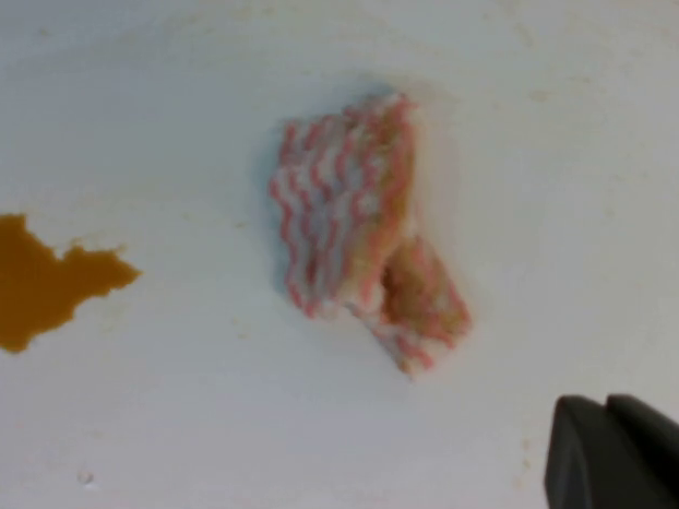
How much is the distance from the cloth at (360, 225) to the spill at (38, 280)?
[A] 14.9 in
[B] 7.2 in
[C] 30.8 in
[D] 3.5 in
B
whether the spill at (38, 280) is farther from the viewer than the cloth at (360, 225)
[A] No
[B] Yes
B
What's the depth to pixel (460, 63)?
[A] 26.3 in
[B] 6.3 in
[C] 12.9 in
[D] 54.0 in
C
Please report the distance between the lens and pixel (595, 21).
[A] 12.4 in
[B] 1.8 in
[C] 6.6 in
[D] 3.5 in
A
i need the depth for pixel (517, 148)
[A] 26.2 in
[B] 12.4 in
B
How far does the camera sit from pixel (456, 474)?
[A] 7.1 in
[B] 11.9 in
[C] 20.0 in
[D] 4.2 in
B
